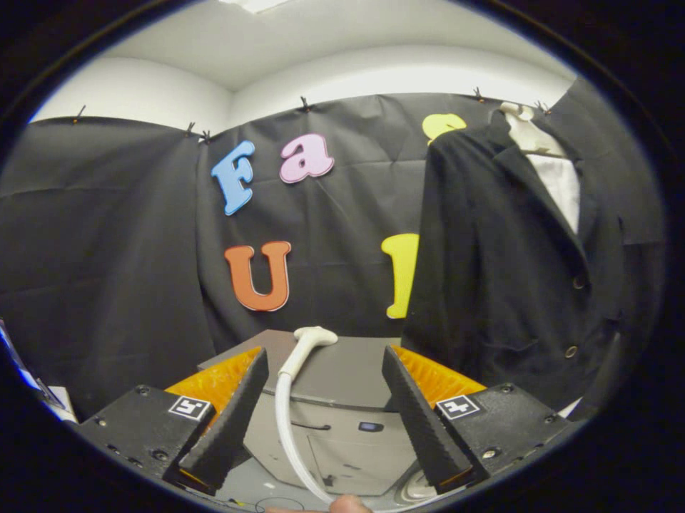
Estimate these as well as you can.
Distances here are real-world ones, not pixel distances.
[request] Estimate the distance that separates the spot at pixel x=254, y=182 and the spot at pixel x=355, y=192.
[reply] Approx. 398 millimeters.
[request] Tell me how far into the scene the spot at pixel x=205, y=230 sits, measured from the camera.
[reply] Approx. 812 millimeters.
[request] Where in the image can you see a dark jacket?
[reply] x=508, y=271
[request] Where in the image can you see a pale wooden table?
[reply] No pale wooden table in view, so I can't say.
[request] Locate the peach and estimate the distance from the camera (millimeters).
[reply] I don't see any peach in this image.
